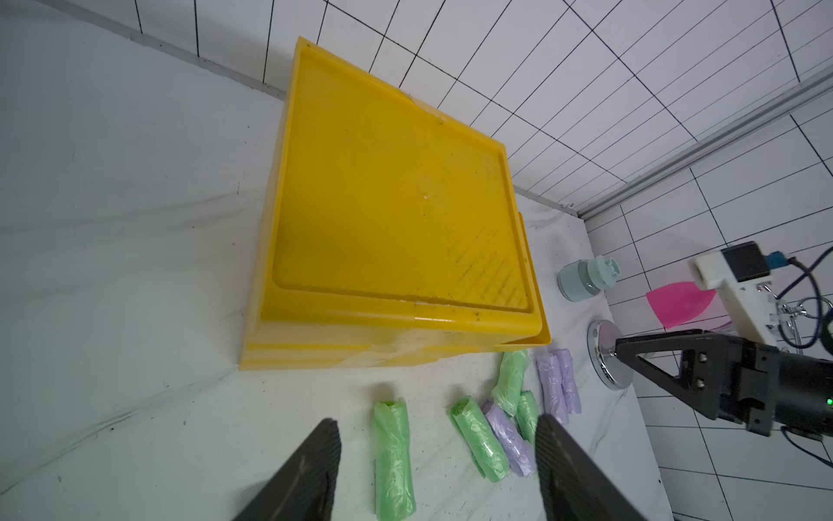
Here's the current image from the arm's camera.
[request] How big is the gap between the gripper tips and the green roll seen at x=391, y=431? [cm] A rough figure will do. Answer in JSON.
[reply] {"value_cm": 27}
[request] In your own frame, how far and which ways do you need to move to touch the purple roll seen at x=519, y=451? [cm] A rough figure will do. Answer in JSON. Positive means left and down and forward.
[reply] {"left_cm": -13, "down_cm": 33, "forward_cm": 20}
